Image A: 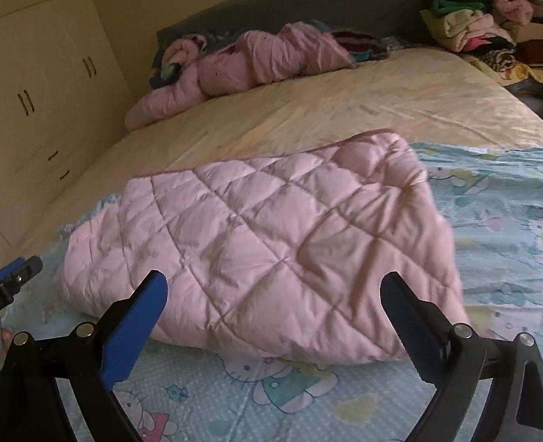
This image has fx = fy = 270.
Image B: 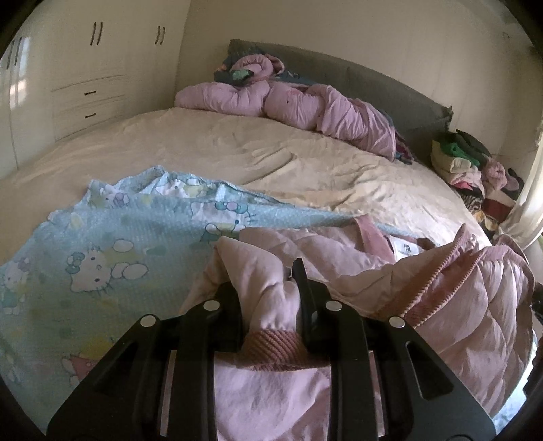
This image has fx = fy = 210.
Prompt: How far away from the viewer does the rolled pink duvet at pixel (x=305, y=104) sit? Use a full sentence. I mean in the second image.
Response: Seen from the camera, the rolled pink duvet at pixel (x=305, y=104) lies at a depth of 39.7 in.

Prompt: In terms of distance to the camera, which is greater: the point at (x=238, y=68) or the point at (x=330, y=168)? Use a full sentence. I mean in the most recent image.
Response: Given the point at (x=238, y=68) and the point at (x=330, y=168), the farther one from the lens is the point at (x=238, y=68).

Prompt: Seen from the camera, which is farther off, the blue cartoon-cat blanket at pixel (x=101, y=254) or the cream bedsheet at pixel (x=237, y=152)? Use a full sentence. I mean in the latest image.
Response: Measured from the camera, the farther of the blue cartoon-cat blanket at pixel (x=101, y=254) and the cream bedsheet at pixel (x=237, y=152) is the cream bedsheet.

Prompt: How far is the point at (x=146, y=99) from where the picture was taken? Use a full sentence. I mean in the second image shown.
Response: The distance from the camera to the point at (x=146, y=99) comes out to 65.3 in.

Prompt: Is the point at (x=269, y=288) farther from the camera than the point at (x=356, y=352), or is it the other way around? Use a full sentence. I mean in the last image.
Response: Out of the point at (x=269, y=288) and the point at (x=356, y=352), the one further from the camera is the point at (x=269, y=288).

